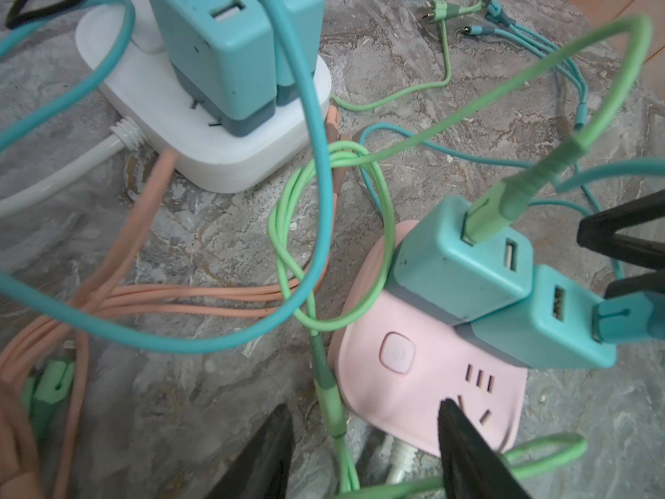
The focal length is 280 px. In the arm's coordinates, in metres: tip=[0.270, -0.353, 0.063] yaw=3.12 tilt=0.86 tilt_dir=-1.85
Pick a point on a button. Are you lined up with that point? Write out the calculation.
Button: pixel (396, 356)
Going straight down, the gripper lands at: (346, 407)
Error right in the image: about 0.023 m
Error up in the image: about 0.018 m
Image right, in the arm's axes = (cos(yaw), sin(yaw)) = (cos(3.12), sin(3.12)) = (-1.000, 0.022)
Image up, in the arm's axes = (-sin(yaw), cos(yaw)) = (-0.022, -1.000)
Move = error right * image right + error up * image up = 0.023 * (-1.000, 0.022) + 0.018 * (-0.022, -1.000) = (-0.023, -0.017) m
New position = tip + move = (0.270, -0.353) + (-0.023, -0.017) = (0.247, -0.370) m
Length of the move = sqrt((-0.023)^2 + (-0.017)^2) = 0.029 m
Lined up (within 0.02 m)? 0.029 >= 0.02, so no
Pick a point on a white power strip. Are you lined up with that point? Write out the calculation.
White power strip: pixel (224, 163)
Going straight down, the gripper lands at: (346, 407)
Error right in the image: about -0.060 m
Error up in the image: about 0.097 m
Image right, in the arm's axes = (cos(yaw), sin(yaw)) = (cos(3.12), sin(3.12)) = (-1.000, 0.022)
Image up, in the arm's axes = (-sin(yaw), cos(yaw)) = (-0.022, -1.000)
Move = error right * image right + error up * image up = -0.060 * (-1.000, 0.022) + 0.097 * (-0.022, -1.000) = (0.058, -0.098) m
New position = tip + move = (0.270, -0.353) + (0.058, -0.098) = (0.328, -0.451) m
Length of the move = sqrt(0.058^2 + (-0.098)^2) = 0.114 m
Lined up (within 0.02 m)? 0.114 >= 0.02, so no
